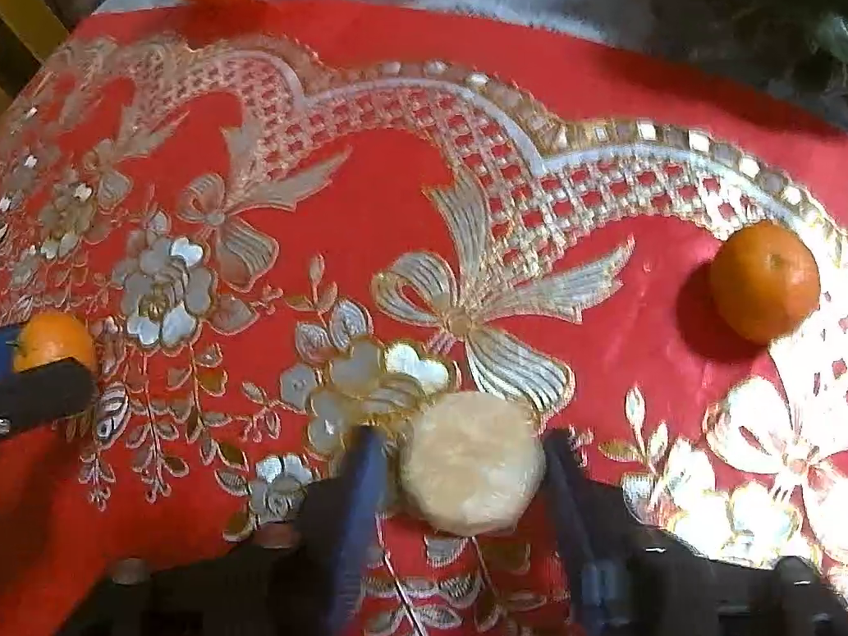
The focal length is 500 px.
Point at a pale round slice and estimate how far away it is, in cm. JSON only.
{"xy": [472, 464], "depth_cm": 11.2}
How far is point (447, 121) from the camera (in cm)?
17.9
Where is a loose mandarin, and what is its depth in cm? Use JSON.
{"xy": [763, 281], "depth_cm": 11.2}
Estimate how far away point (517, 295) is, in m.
0.15
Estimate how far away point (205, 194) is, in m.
0.19
